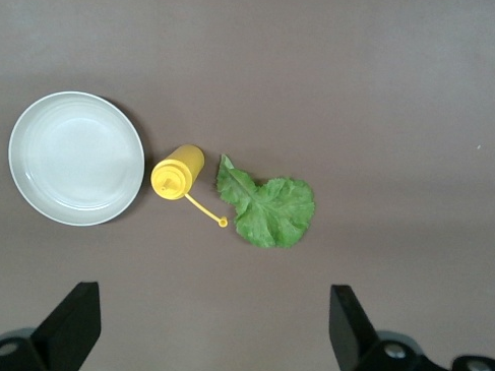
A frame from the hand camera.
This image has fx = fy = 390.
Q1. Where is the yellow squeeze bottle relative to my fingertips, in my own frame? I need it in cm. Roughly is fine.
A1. 6 centimeters to the left; 0 centimeters up; 28 centimeters forward

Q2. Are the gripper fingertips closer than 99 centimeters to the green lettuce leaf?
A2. yep

